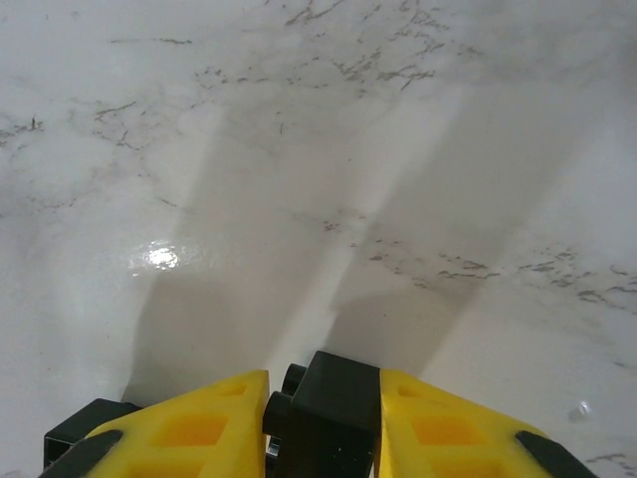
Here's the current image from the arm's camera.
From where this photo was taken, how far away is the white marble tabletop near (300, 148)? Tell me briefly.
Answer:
Roughly 10.6 cm from the viewpoint.
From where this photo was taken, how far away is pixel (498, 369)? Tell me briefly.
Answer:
Roughly 10.4 cm from the viewpoint.
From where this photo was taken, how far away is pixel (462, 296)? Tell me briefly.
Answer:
Roughly 10.3 cm from the viewpoint.
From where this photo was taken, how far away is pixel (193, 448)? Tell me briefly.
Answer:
Roughly 5.9 cm from the viewpoint.
